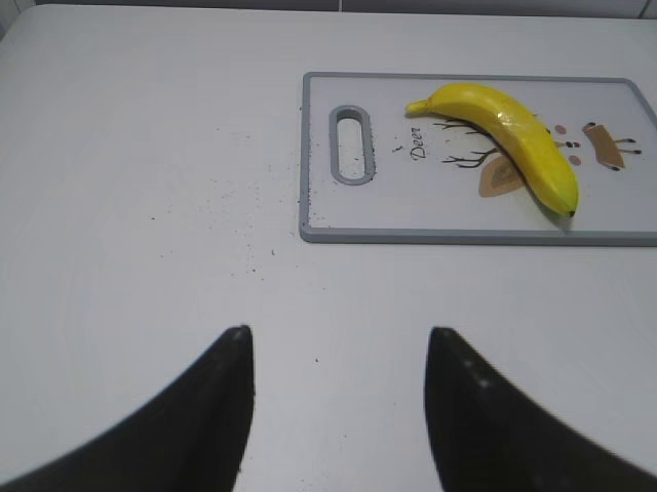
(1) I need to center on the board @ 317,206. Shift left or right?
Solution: left
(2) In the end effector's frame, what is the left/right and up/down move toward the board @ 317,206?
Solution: 16 mm left, then 58 mm down
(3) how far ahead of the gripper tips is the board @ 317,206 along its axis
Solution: 309 mm
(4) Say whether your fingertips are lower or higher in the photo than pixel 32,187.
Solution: lower
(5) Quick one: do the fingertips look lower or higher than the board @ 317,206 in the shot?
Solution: lower
